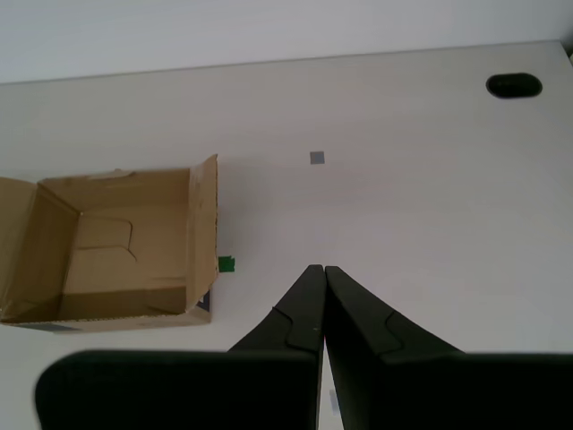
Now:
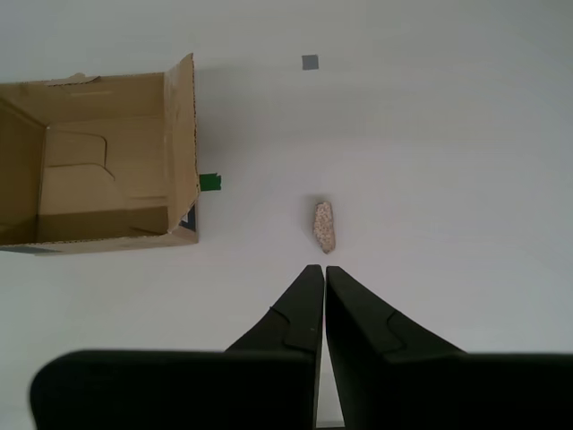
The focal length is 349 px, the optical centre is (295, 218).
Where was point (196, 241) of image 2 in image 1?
[209, 321]
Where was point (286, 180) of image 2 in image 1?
[296, 262]
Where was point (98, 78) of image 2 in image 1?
[134, 173]
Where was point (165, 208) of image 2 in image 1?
[183, 288]
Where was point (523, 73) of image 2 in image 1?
[508, 165]
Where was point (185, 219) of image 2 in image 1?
[201, 300]
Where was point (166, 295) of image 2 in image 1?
hidden
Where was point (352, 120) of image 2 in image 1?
[356, 207]
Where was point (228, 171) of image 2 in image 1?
[242, 254]
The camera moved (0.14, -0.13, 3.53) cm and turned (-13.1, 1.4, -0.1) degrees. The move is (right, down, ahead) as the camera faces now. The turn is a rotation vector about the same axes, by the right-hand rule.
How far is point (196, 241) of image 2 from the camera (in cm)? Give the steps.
Same point in image 1: (209, 321)
Lens distortion: small
With the camera's turn undone = (209, 321) rotated by (13.1, -1.4, 0.1) degrees = (203, 239)
Shift in x = 203 − 196 = 7 px, too small to triangulate
Depth by eye ≈ 48.2 cm
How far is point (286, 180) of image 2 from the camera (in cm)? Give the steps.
Same point in image 1: (296, 262)
Lens distortion: small
With the camera's turn undone = (296, 262) rotated by (13.1, -1.4, 0.1) degrees = (287, 182)
Shift in y = 182 − 180 = 2 px, too small to triangulate
Depth by eye ≈ 50.7 cm
